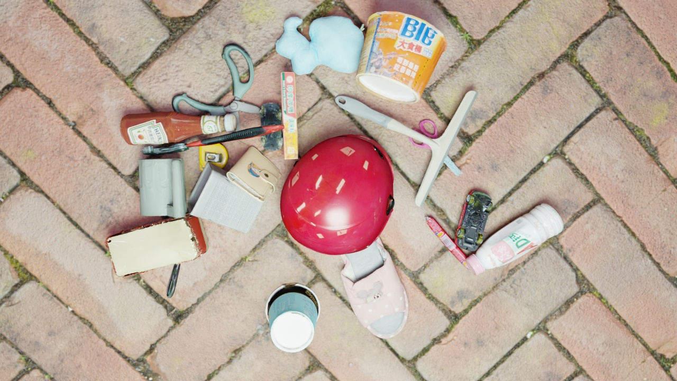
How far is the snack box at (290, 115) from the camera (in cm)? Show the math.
Opposite edges: (287, 71), (291, 159)
Physical size ≈ 16.4 cm
Apparent size = √((291 - 287)² + (159 - 71)²) = 88 px
Focal length ≈ 490 px
Depth = focal length · physical size / apparent size = 490 · 16.4 / 88 = 91.3 cm
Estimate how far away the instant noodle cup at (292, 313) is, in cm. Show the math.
Opposite edges: (293, 282), (292, 352)
Physical size ≈ 13.4 cm
Apparent size = √((293 - 292)² + (352 - 282)²) = 70 px
Depth = focal length · physical size / apparent size = 490 · 13.4 / 70 = 93.8 cm
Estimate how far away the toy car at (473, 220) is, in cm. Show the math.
Opposite edges: (481, 191), (465, 250)
Physical size ≈ 12.1 cm
Apparent size = √((481 - 465)² + (250 - 191)²) = 61 px
Depth = focal length · physical size / apparent size = 490 · 12.1 / 61 = 97.2 cm
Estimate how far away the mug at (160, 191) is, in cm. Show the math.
Opposite edges: (162, 158), (162, 216)
Physical size ≈ 10.5 cm
Apparent size = 216 - 158 = 58 px
Depth = focal length · physical size / apparent size = 490 · 10.5 / 58 = 88.7 cm
